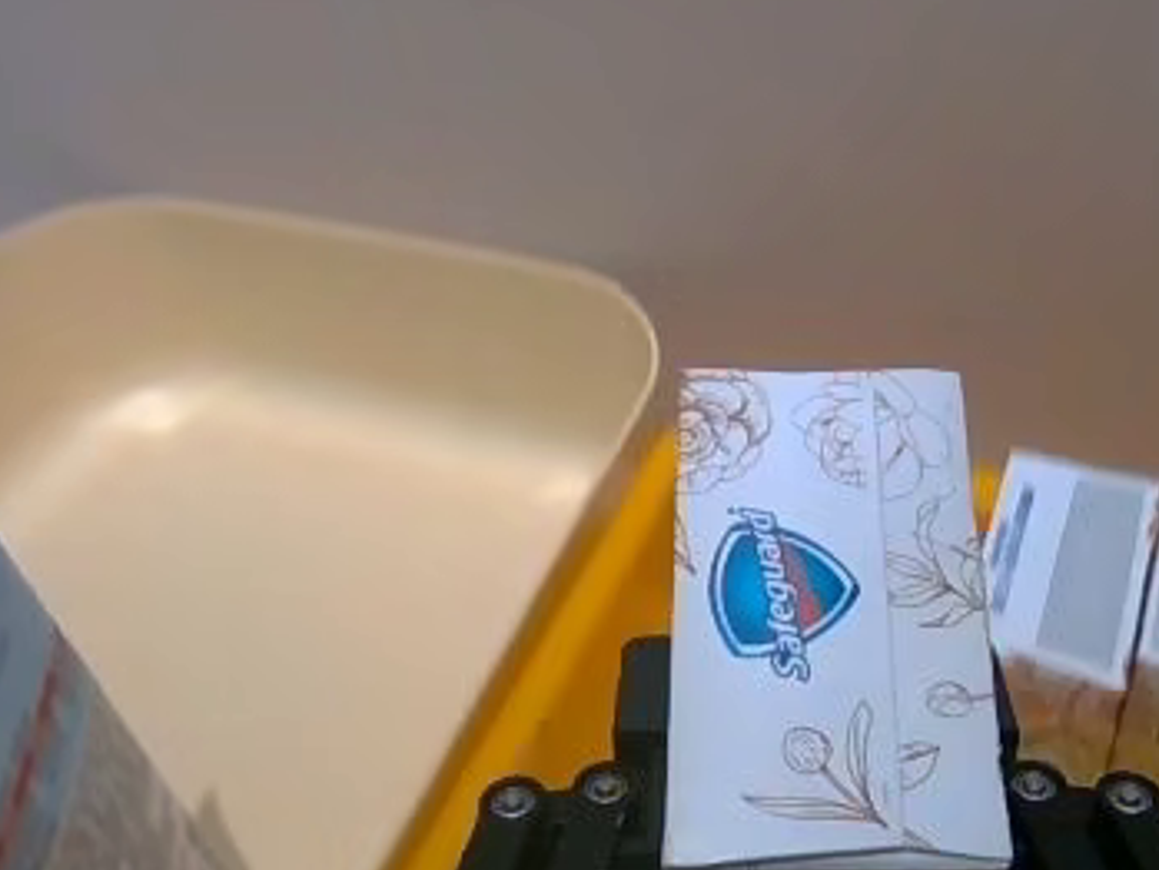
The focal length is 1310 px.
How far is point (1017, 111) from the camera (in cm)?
33.4
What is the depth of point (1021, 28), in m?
0.32
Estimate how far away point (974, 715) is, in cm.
14.2
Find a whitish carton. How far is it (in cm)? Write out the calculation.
Location: (831, 639)
Edge pixels: (672, 667), (994, 667)
Span in the image = 994 − 672 = 322 px
True span ≈ 3.6 cm
Distance from the camera = focal length × true span ÷ span in the image = 1310 × 3.6 ÷ 322 = 14.6 cm
